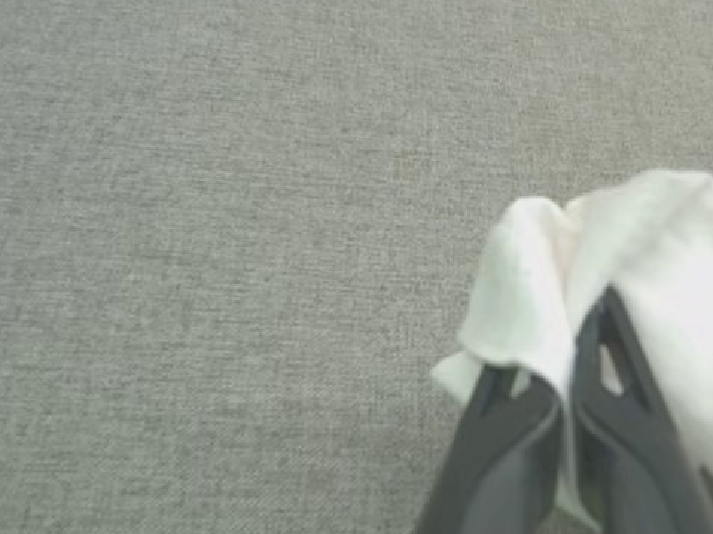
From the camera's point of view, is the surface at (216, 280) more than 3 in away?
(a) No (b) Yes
b
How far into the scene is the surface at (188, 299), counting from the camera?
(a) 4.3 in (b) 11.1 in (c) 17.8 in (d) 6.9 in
d
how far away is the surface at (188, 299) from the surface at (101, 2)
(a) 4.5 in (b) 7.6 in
a
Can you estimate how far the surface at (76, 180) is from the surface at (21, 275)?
1.1 in
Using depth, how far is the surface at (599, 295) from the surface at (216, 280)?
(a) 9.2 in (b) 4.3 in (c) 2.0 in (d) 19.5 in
b
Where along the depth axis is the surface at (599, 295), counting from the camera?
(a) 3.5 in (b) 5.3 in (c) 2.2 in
a
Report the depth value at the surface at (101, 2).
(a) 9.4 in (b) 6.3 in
a
